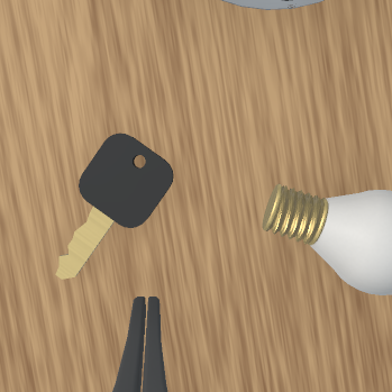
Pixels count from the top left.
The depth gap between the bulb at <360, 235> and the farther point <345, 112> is 2.3 cm.
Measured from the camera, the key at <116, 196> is 14.5 cm away.
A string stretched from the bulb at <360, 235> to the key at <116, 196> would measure 7.0 cm.
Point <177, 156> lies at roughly 14.8 cm from the camera.
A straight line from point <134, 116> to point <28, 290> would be 6.4 cm long.
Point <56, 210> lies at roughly 15.0 cm from the camera.
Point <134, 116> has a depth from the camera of 14.7 cm.
